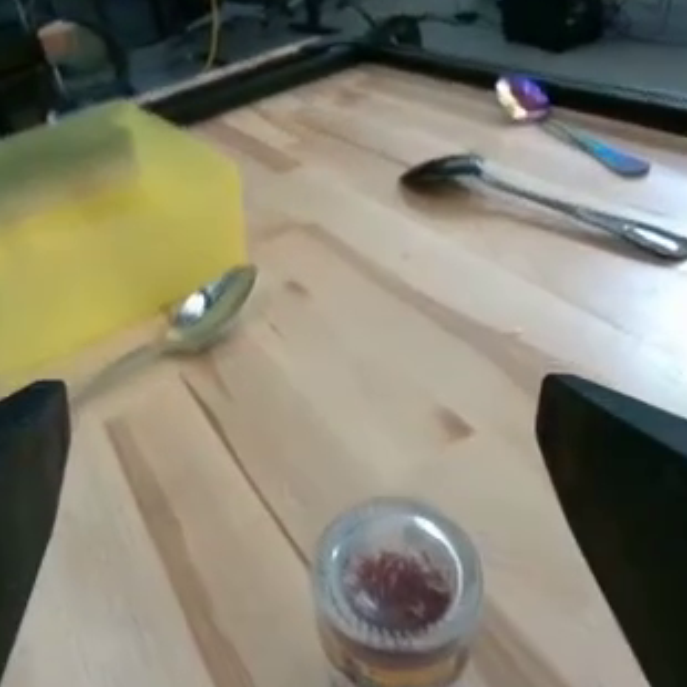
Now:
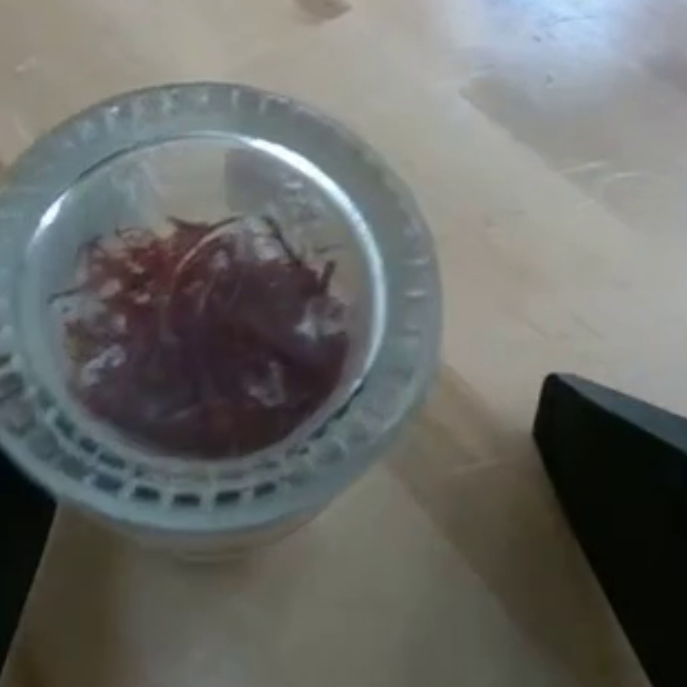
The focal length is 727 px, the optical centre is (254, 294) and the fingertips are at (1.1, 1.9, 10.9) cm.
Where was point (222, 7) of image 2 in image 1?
[402, 431]
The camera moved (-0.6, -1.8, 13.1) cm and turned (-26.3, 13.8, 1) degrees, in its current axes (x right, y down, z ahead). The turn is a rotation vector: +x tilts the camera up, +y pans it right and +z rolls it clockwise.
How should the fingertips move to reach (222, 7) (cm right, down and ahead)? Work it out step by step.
Match in image 1: (402, 431)
Lens distortion: small
With the camera's turn undone = (402, 431) rotated by (26.3, -13.8, -1) degrees = (222, 88)
Disparity in y = 88 - 7 = 81 px
Pixels from centre = 88 - 294 = -206 px
Depth = (focal length · move down - pixels from centre · move ahead) / disparity = (727 · (-1.8) - (-206) · 13.1) / 81 = (-1308.6 - (-2698.6)) / 81 = 1390 / 81 = 17.2 cm
Right of the camera = (x - centre x) · depth / focal length = (222 - 254) · 17.2 / 727 = -0.8 cm
Down from the camera = (y - centre y) · depth / focal length = (7 - 294) · 17.2 / 727 = -6.8 cm
Offset = (right, down, depth) - fingertips = (-0.8, -6.8, 17.2) - (1.1, 1.9, 10.9) = (-1.9, -8.7, 6.3) cm
Between the fingers? no
